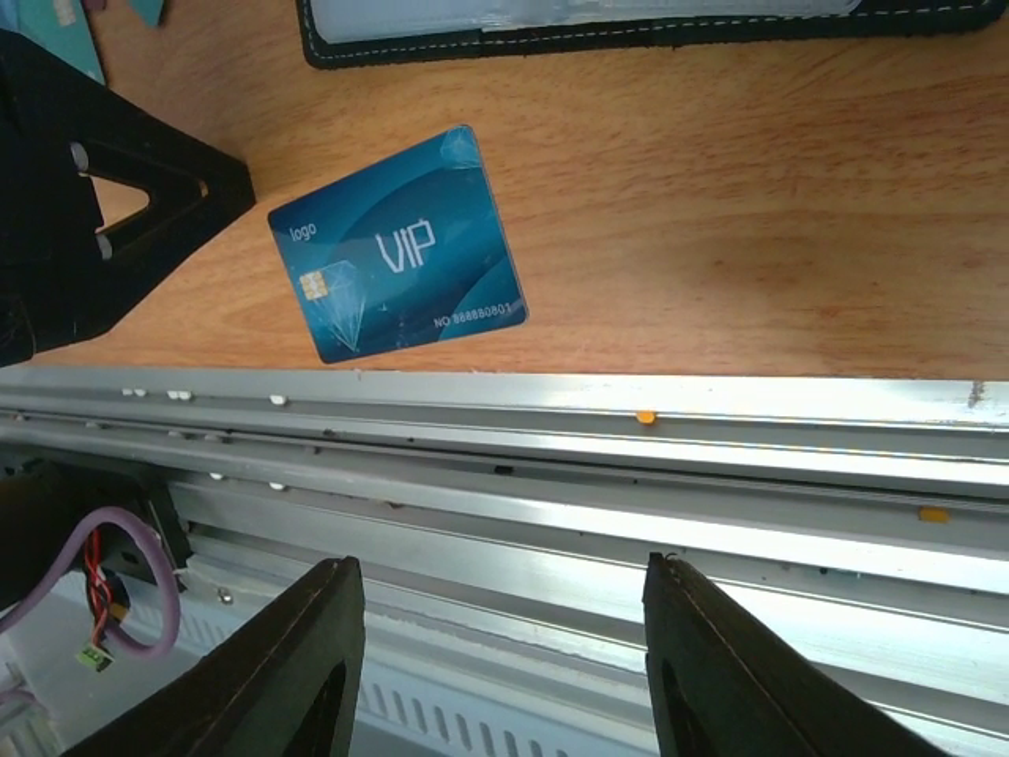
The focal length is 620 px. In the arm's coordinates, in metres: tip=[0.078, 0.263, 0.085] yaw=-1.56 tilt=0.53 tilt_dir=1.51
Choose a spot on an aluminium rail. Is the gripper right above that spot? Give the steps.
Aluminium rail: pixel (629, 473)
Where the gripper would land: (677, 383)
Gap right in the picture: about -0.012 m
Gap up in the picture: about -0.035 m
Picture right, in the arm's axes = (cos(yaw), sin(yaw)) = (cos(-1.56), sin(-1.56)) = (0.011, -1.000)
Picture up, in the arm's axes = (-sin(yaw), cos(yaw)) = (1.000, 0.011)
Move = gap right * picture right + gap up * picture up = -0.012 * (0.011, -1.000) + (-0.035) * (1.000, 0.011) = (-0.035, 0.012) m
Goal = tip + move = (0.078, 0.263) + (-0.035, 0.012) = (0.043, 0.275) m
Distance to move = sqrt((-0.035)^2 + 0.012^2) = 0.037 m
Lined up (within 0.02 m)? 0.037 >= 0.02, so no
